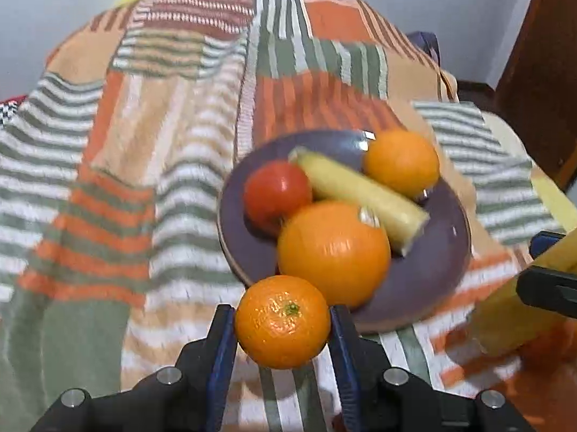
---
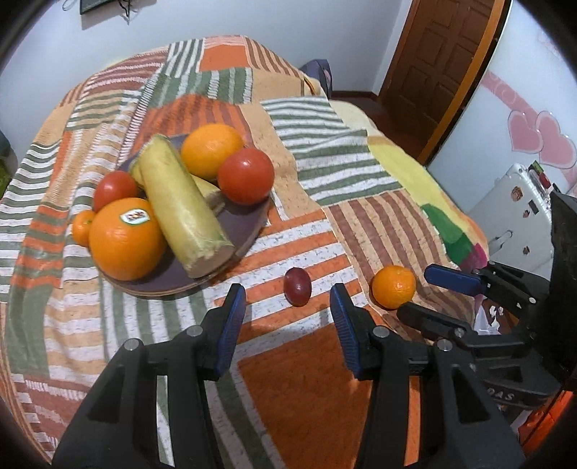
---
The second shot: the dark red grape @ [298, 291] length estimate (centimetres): 3
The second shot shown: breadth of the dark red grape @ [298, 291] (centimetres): 2
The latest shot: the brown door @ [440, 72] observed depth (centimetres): 108
